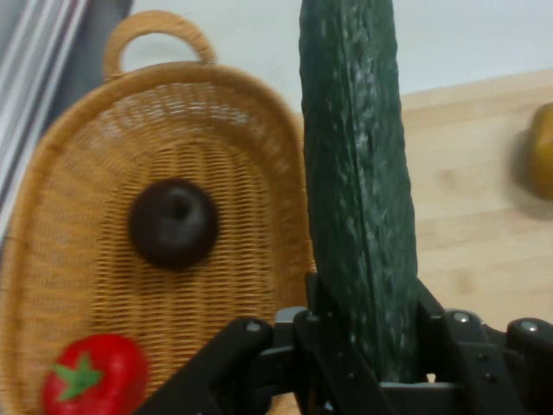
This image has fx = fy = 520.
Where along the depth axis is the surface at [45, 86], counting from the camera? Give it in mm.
about 603 millimeters
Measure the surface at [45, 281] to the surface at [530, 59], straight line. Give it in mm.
about 505 millimeters
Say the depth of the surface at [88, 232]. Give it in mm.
about 503 millimeters
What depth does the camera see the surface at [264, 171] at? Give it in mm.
about 504 millimeters
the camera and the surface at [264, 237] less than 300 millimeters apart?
nope
